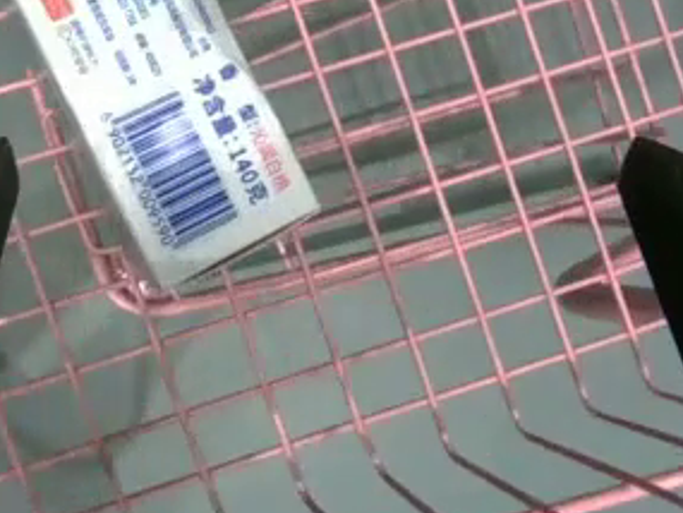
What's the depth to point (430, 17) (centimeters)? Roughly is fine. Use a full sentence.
The distance between the lens and point (430, 17) is 85 cm.

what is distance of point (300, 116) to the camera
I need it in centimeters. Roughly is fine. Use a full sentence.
In this image, the depth of point (300, 116) is roughly 83 cm.

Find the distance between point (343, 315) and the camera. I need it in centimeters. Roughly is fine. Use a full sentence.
From the lens, point (343, 315) is about 86 cm away.

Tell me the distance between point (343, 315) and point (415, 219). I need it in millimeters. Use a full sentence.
Going straight from point (343, 315) to point (415, 219) covers 128 mm.

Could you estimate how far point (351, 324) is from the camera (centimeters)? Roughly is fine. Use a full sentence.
The distance from the camera to point (351, 324) is 87 cm.

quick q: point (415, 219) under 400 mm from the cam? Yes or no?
No.

